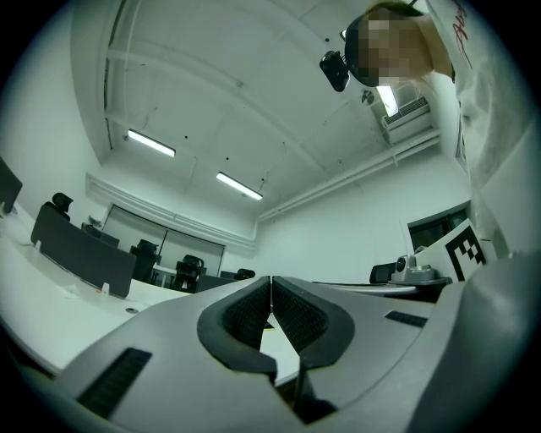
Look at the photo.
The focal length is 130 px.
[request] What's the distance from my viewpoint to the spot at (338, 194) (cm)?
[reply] Roughly 279.0 cm.
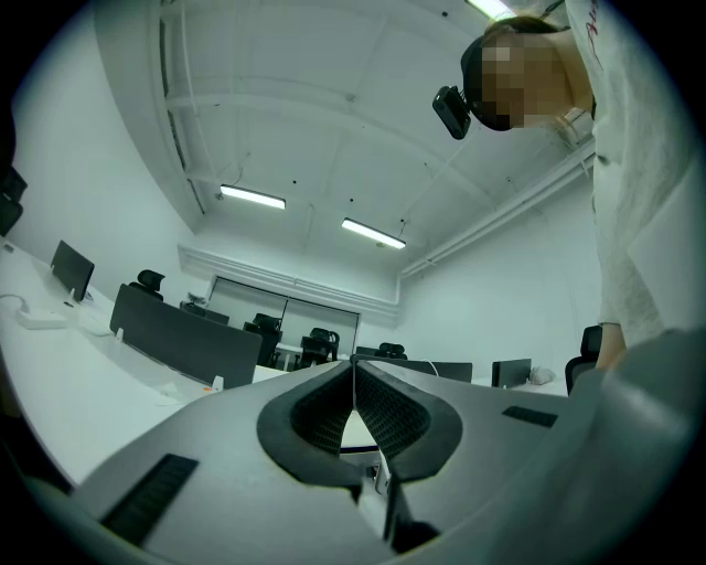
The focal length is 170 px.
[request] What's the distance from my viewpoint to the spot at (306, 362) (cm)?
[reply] Roughly 267.0 cm.
